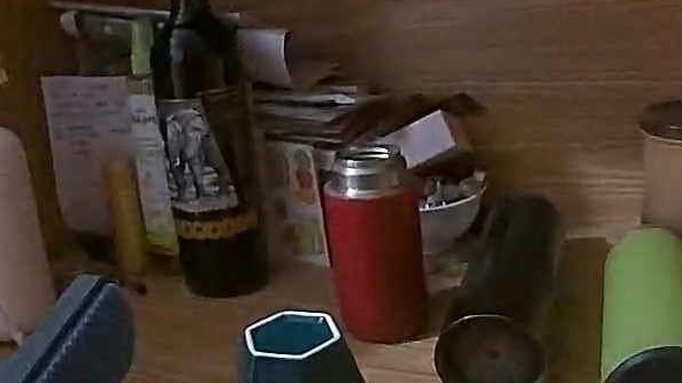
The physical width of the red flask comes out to 6.0 centimetres.
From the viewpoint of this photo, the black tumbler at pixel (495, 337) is 37.5 centimetres away.
